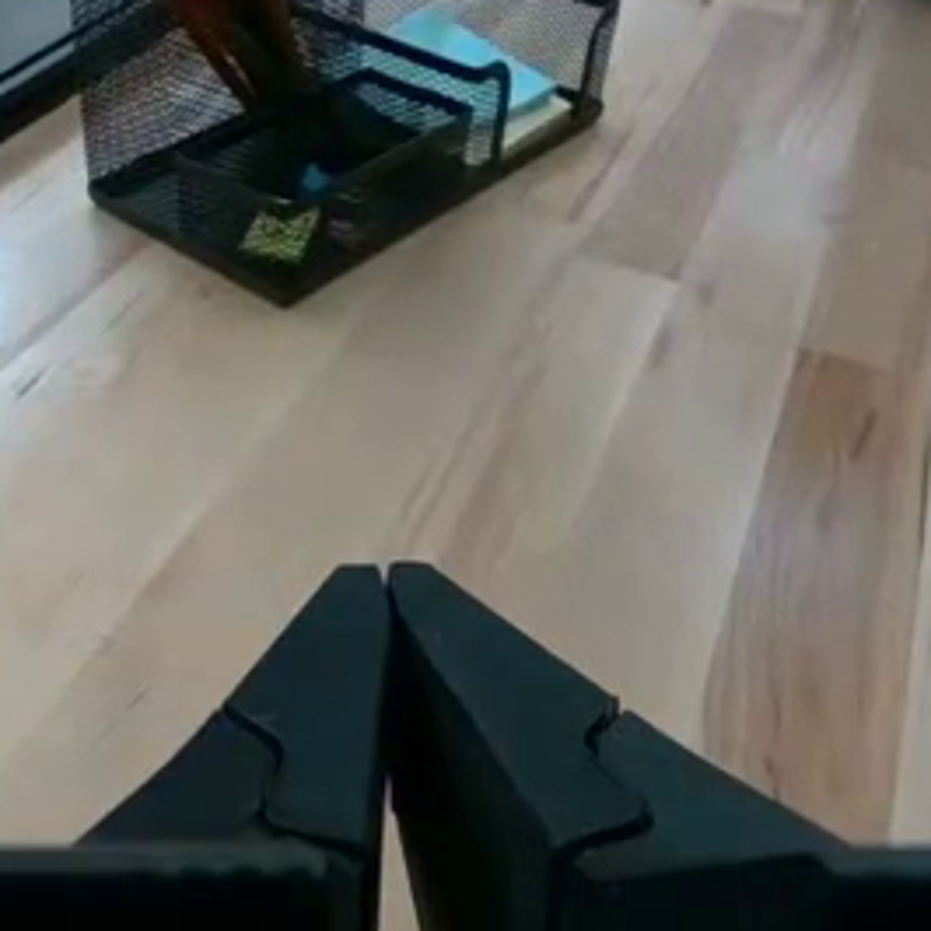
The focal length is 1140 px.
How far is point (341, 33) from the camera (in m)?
0.423
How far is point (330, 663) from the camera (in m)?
0.081
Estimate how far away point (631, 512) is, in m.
0.316
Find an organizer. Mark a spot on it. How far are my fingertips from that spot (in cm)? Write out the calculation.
Where the fingertips would meet: pixel (403, 624), depth ≈ 11.0 cm
Organizer: pixel (187, 155), depth ≈ 40.5 cm
Forward = object depth − fingertip depth = 40.5 − 11.0 = 29.5 cm
Right of the fingertips ≈ -5.0 cm
Down from the fingertips ≈ -11.6 cm
Total distance = √(forward² + right² + down²) = √(29.5² + (-5.0)² + (-11.6)²) = 32.1 cm
